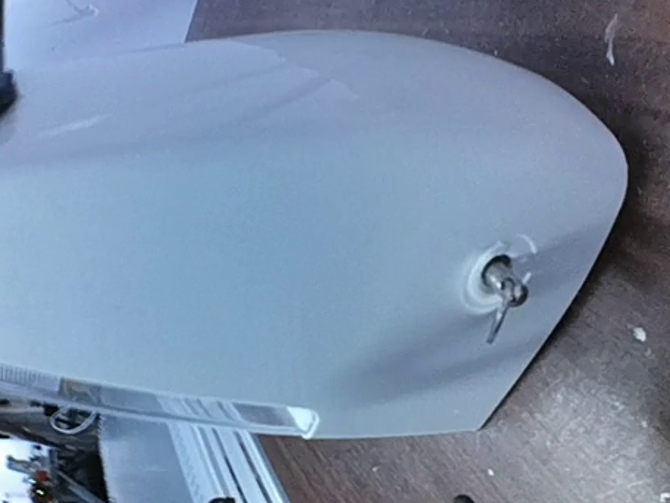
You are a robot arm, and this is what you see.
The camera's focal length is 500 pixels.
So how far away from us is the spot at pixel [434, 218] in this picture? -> approximately 0.092 metres
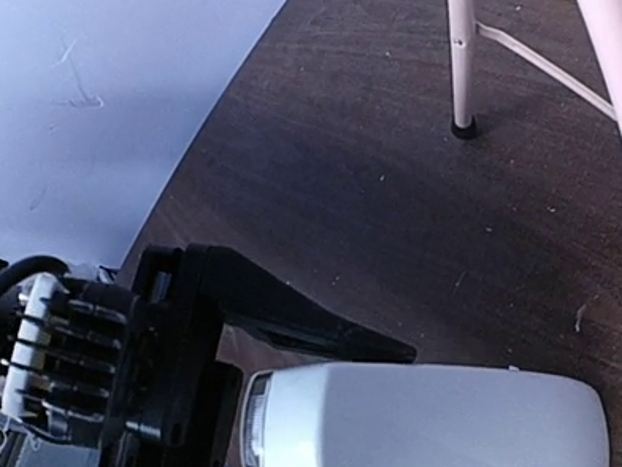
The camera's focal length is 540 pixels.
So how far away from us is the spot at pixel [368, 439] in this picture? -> approximately 0.160 metres
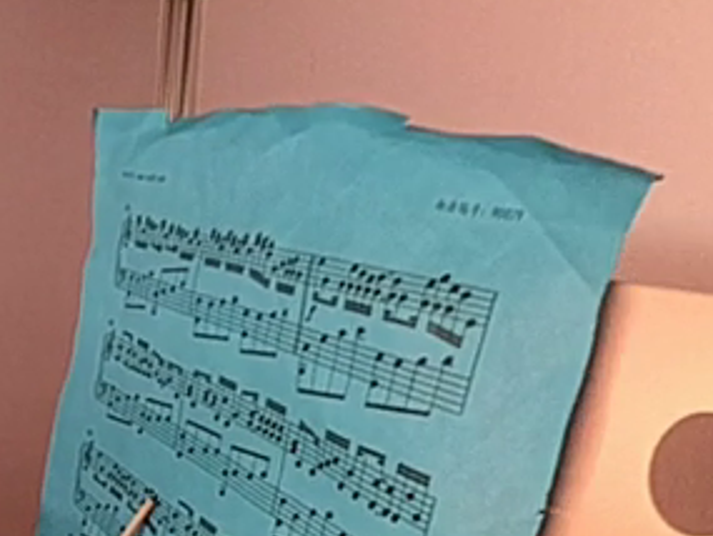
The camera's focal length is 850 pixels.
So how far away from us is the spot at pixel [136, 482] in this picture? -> approximately 0.251 metres
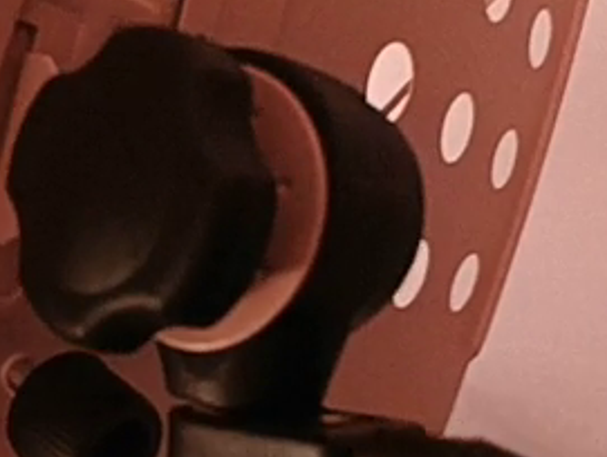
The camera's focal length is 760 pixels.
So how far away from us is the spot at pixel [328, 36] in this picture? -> approximately 0.132 metres
